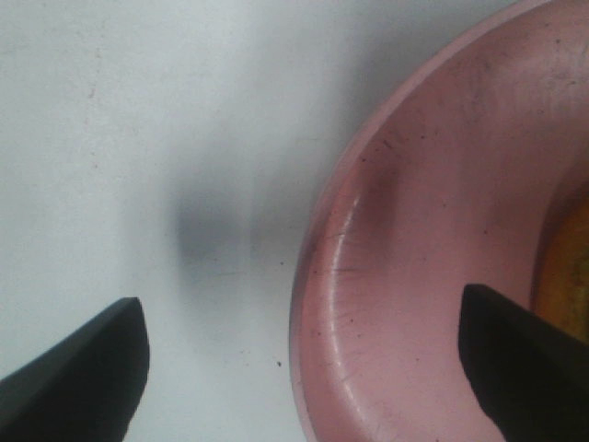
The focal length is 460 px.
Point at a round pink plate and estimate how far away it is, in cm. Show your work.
Pixel: (413, 276)
Endpoints: (330, 180), (539, 252)
Span in the image = √((539 − 330)² + (252 − 180)²) = 221 px
True span ≈ 7.8 cm
Distance from the camera = focal length × true span / span in the image = 460 × 7.8 / 221 = 16.2 cm
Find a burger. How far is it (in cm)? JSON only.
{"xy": [572, 266], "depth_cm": 15.4}
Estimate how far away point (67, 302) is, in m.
0.158
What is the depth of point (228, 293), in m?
0.165
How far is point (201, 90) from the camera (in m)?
0.147
